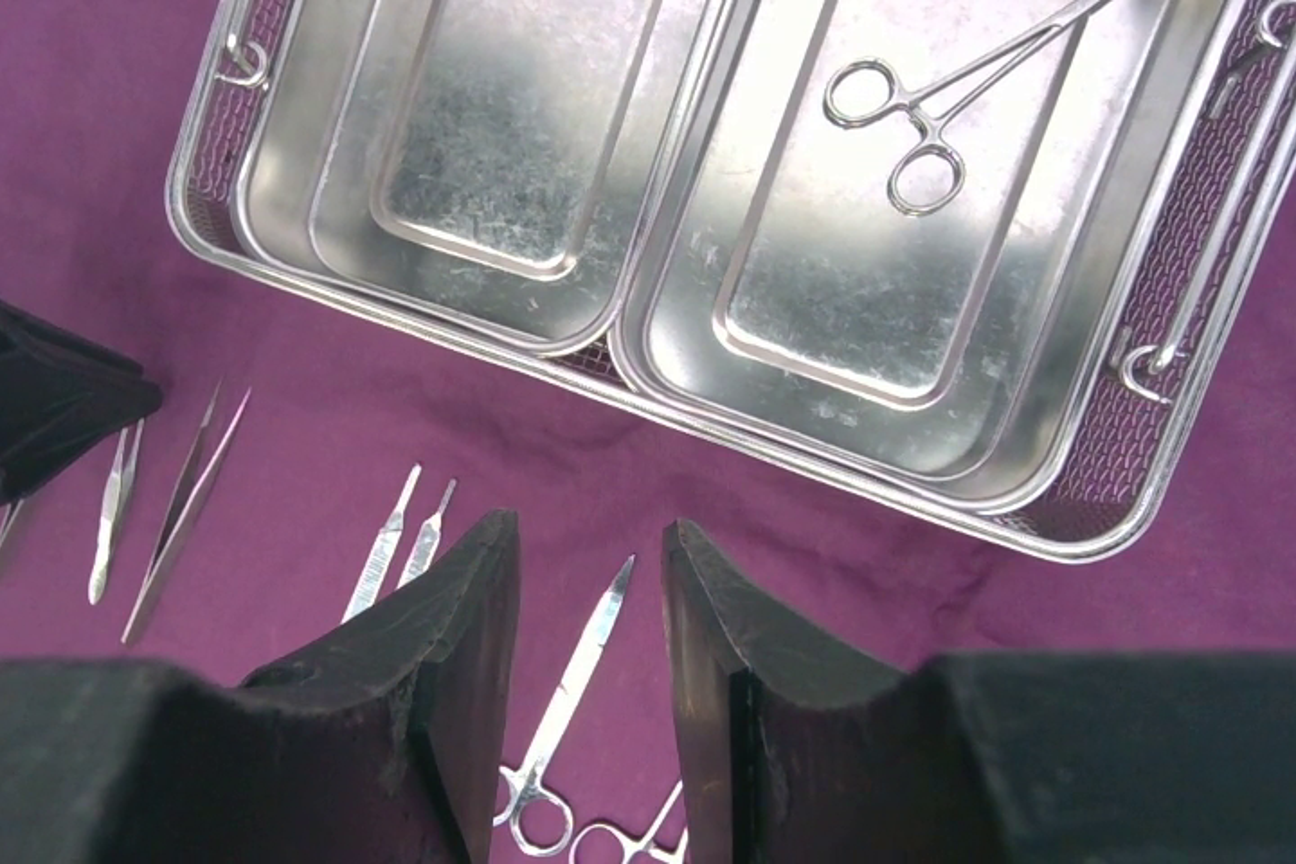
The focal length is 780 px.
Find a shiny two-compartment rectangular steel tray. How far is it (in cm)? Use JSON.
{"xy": [582, 188], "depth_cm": 31.9}
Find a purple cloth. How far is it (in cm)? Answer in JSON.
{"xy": [63, 72], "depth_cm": 36.0}
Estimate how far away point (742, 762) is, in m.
0.065
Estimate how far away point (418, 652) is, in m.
0.082
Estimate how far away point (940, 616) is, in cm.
30.4
